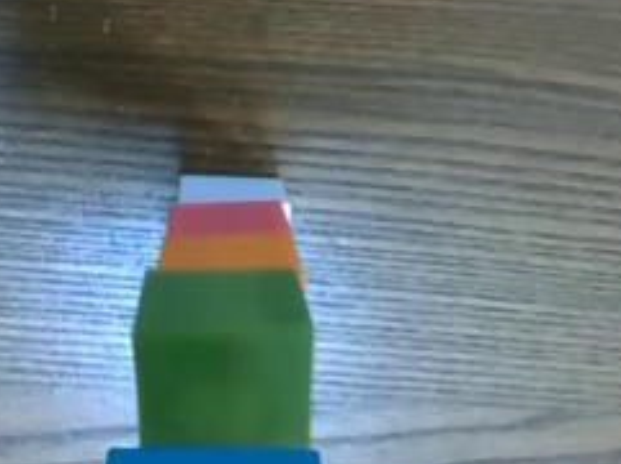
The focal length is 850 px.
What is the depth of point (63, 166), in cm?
21.5
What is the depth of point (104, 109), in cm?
21.0
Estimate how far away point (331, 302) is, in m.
0.228
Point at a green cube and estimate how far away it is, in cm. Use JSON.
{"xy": [225, 331], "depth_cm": 12.1}
